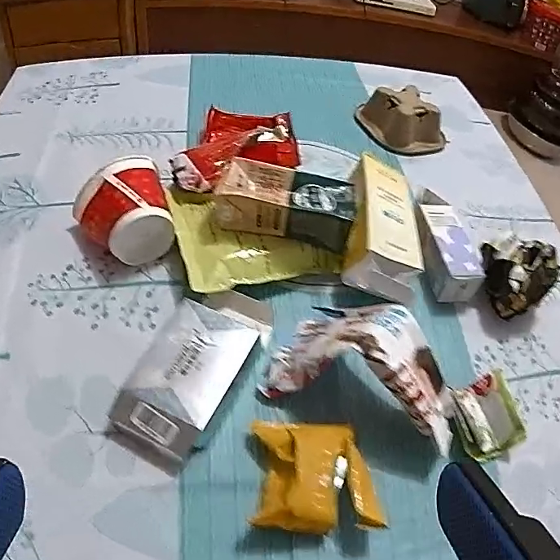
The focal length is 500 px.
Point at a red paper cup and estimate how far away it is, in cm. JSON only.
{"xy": [123, 212], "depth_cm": 36.2}
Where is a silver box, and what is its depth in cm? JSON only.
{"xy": [182, 379], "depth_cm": 31.7}
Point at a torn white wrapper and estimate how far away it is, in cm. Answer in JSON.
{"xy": [394, 339], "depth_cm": 29.6}
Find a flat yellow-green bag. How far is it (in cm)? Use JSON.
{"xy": [244, 253], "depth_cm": 38.0}
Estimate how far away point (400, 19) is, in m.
1.51
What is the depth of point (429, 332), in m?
0.37
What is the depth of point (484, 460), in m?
0.31
